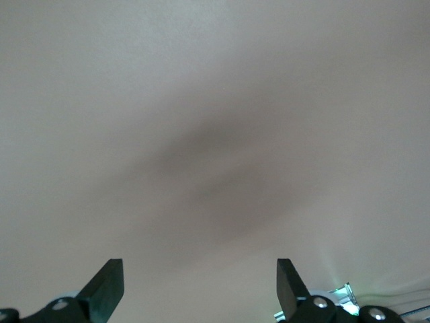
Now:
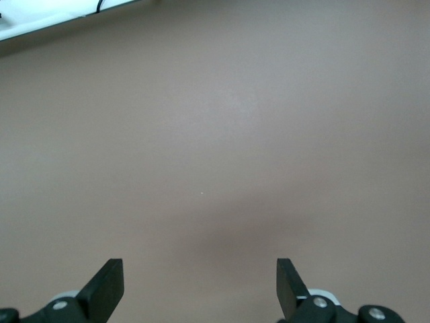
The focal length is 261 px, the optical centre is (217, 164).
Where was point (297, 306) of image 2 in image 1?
on the gripper
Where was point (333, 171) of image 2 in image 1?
[349, 79]
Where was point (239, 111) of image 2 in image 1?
[200, 19]
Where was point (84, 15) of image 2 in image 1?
out of view
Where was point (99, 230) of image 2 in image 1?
[61, 238]
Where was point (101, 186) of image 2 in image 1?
[35, 187]
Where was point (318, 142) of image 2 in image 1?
[325, 41]
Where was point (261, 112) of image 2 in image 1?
[234, 13]
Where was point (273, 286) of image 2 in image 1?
[292, 233]
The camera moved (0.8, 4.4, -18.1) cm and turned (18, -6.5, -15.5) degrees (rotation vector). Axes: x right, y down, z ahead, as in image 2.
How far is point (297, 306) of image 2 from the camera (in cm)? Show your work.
Same point in image 1: it moves with the camera, so can't triangulate
Depth: about 11.3 cm
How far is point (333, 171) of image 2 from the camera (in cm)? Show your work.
Same point in image 1: (349, 79)
Lens distortion: small
Corrected for the turn = (349, 79) rotated by (-18, 6.5, 15.5) degrees = (392, 203)
Parallax in x = 392 - 333 = 59 px
Pixels from centre = 392 - 217 = 175 px
Depth = (focal length * move right - pixels from centre * move ahead) / parallax = (261 * 0.8 - 175 * (-18.1)) / 59 = (208.8 - (-3167.5)) / 59 = 3376.3 / 59 = 57.2 cm
